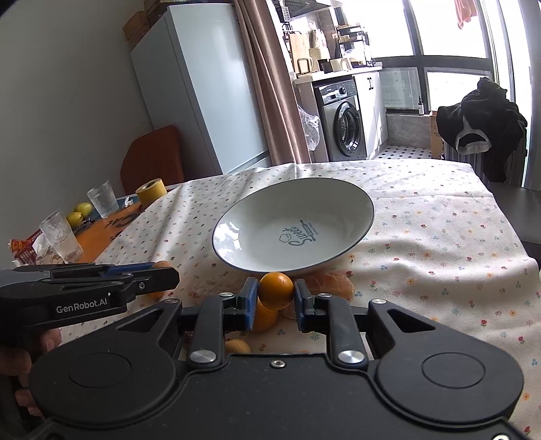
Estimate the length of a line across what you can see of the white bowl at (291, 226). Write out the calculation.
Physical size ~ 19.9 cm
Edges: (214, 249), (372, 203)
Size in the image = sqrt((372 - 214)**2 + (249 - 203)**2) = 165 px
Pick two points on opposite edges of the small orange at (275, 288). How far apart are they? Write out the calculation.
Physical size ~ 2.1 cm
Edges: (274, 310), (277, 272)
Size in the image = sqrt((277 - 274)**2 + (310 - 272)**2) = 38 px
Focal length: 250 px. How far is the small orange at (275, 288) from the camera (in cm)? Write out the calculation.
Depth = focal length * physical size / size in the image = 250 * 2.1 / 38 = 13.8 cm
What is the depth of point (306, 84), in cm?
145.5
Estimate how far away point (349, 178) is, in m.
0.45
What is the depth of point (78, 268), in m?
0.17
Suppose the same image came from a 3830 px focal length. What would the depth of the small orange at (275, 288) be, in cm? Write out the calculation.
Depth = focal length * physical size / size in the image = 3830 * 2.1 / 38 = 211.7 cm
